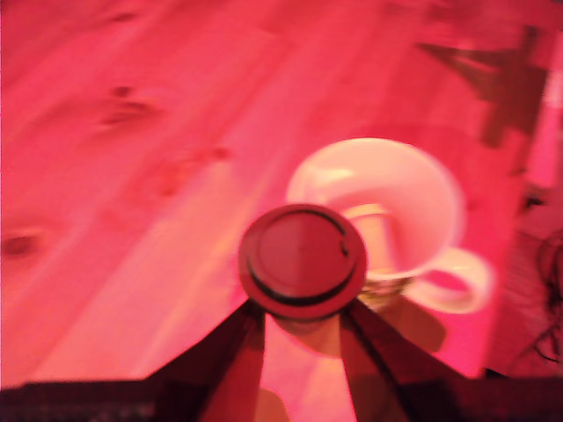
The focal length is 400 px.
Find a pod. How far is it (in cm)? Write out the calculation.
Position in the image: (301, 259)
Edge pixels: (238, 263), (366, 263)
Apparent size = 366 - 238 = 128 px
Real size ≈ 3.2 cm
Depth = focal length * real size / apparent size = 400 * 3.2 / 128 = 10.0 cm
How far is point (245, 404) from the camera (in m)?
0.103
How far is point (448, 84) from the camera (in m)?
0.362
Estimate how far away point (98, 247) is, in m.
0.267
